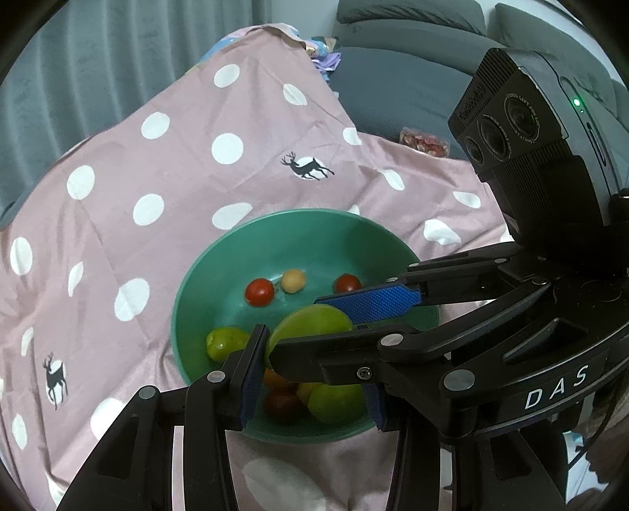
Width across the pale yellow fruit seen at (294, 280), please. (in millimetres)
around 28 millimetres
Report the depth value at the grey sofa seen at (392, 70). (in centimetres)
around 49.4 centimetres
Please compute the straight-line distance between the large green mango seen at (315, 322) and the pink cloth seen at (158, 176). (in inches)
around 18.2 inches
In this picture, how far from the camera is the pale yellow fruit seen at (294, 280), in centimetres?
around 25.1 centimetres
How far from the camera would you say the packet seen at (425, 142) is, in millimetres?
around 454 millimetres
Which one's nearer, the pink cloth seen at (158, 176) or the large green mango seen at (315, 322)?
the large green mango
